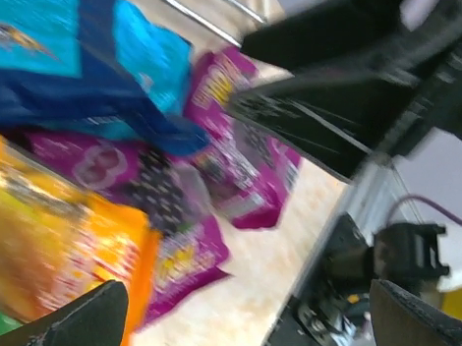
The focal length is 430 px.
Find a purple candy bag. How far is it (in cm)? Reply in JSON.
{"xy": [244, 163], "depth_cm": 40.2}
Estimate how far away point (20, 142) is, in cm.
27.5
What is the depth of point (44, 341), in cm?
8.9
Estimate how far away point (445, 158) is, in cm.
73.3
